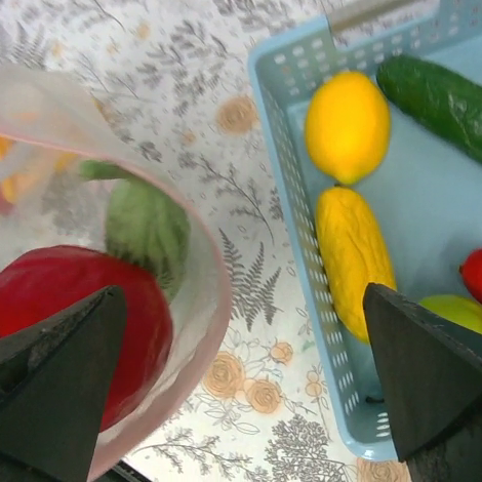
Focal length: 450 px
estimated depth of the red toy apple at <51, 280> - 15.6 cm
